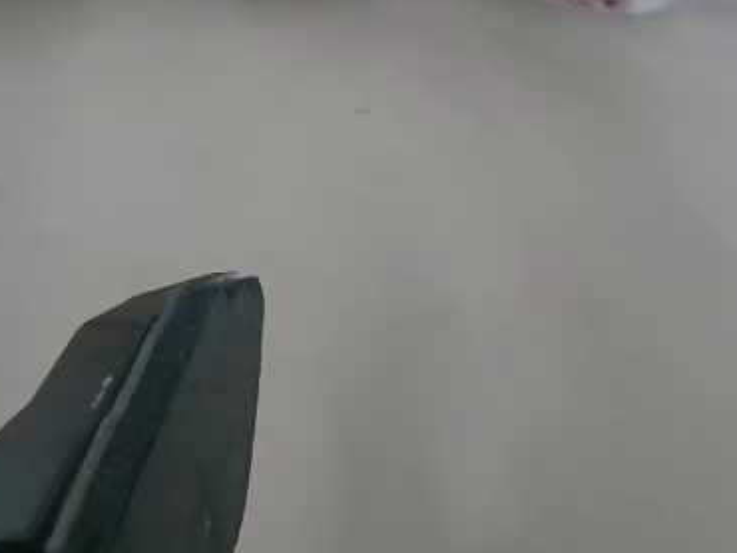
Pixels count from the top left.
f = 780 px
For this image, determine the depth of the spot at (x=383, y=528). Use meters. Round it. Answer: About 0.13 meters
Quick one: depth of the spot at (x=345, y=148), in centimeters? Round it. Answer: About 22 centimeters
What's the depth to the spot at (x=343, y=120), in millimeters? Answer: About 225 millimeters
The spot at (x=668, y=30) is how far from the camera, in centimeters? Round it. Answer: About 27 centimeters
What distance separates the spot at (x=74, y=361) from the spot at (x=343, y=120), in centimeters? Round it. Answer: About 16 centimeters
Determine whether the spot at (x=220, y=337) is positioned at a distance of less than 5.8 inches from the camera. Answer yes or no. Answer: Yes
